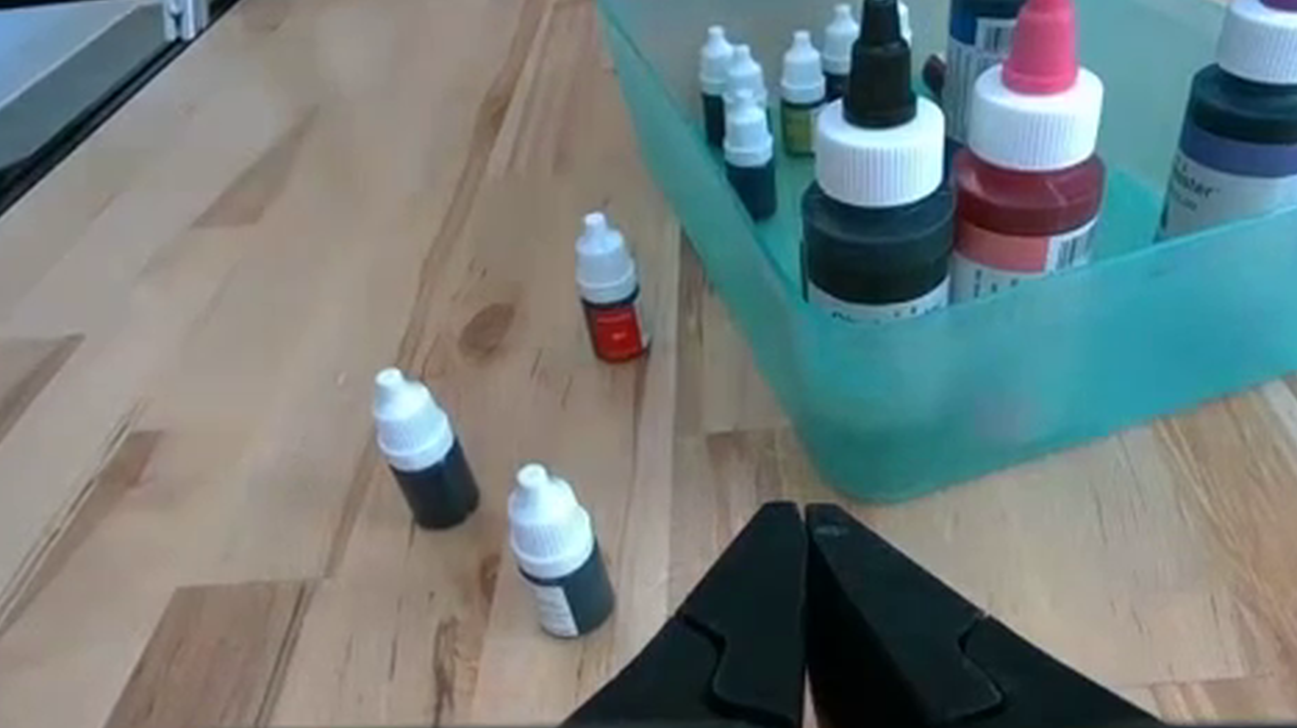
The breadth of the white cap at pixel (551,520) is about 18 millimeters.
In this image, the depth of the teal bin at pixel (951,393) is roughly 208 millimeters.
